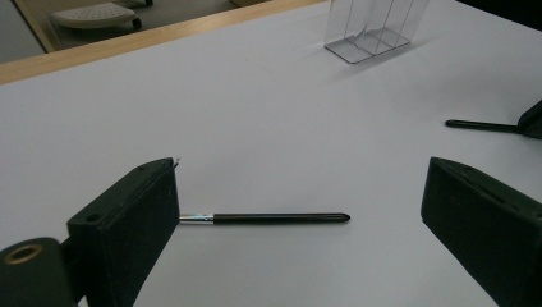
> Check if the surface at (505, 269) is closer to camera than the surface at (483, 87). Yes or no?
yes
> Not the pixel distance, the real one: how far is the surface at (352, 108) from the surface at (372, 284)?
18.3 cm
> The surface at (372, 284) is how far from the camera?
18.3 cm
